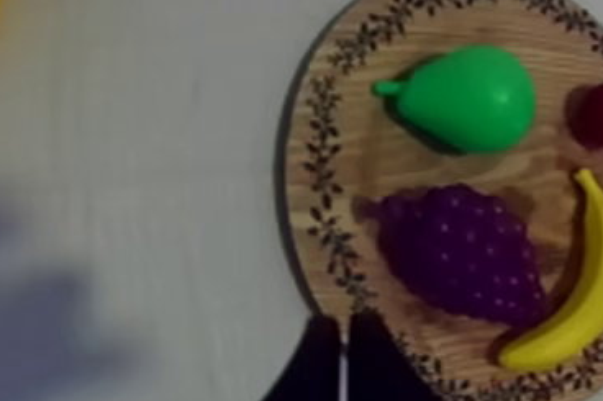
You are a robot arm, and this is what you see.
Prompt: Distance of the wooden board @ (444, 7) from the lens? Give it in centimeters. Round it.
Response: Estimated at 43 centimeters.

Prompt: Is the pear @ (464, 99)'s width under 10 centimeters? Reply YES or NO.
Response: YES.

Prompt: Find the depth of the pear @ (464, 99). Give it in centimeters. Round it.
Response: That's 38 centimeters.

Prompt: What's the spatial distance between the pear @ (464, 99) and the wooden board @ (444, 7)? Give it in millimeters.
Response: Somewhere around 94 millimeters.

